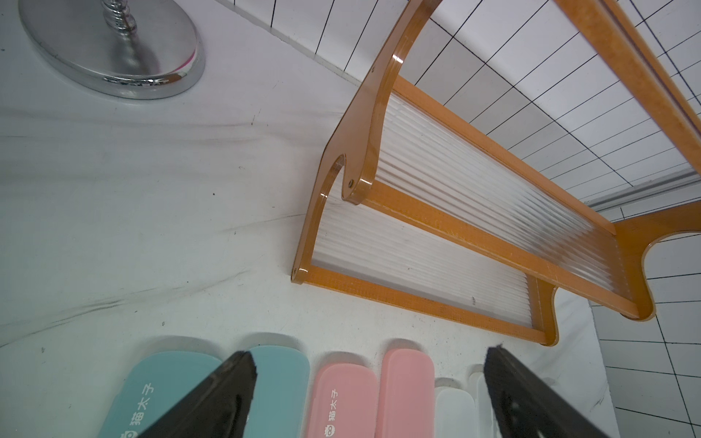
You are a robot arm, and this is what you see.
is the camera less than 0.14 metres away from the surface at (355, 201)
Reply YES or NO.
NO
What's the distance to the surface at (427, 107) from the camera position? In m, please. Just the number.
0.261
